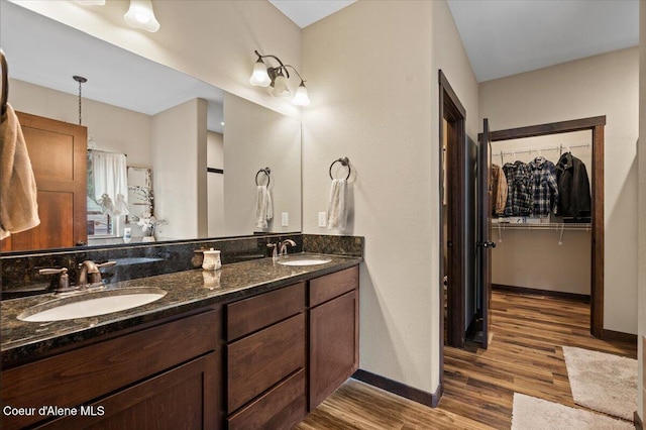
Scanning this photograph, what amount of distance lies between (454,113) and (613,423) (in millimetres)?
2283

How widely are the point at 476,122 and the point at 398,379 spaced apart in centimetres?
299

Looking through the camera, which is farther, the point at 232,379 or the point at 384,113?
the point at 384,113

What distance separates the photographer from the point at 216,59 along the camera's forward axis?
184 cm

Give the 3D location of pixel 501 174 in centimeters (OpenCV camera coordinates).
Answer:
(208, -48, 348)

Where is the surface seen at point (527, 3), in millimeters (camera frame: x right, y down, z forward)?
(1553, -1607, 2268)

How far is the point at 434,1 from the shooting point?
74.8 inches

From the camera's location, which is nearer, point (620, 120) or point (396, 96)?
point (396, 96)

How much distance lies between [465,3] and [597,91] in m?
1.89

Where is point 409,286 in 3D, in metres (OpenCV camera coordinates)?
(0.56, 0.46, 1.94)

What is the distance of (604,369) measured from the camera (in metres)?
2.27

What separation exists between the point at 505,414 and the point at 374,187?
159 cm

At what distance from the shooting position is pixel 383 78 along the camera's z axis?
2.05 m

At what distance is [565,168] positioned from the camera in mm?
3910

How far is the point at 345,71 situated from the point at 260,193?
111 cm

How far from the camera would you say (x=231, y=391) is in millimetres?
1218

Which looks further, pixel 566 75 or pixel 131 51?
pixel 566 75

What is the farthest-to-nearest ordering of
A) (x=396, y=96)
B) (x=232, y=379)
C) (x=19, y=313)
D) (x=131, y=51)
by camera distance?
(x=396, y=96), (x=131, y=51), (x=232, y=379), (x=19, y=313)

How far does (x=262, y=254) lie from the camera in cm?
215

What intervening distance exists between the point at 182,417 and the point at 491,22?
332cm

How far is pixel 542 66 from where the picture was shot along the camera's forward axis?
327 cm

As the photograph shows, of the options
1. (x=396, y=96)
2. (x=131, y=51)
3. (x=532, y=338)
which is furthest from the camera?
(x=532, y=338)

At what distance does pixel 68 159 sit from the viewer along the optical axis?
1295 mm
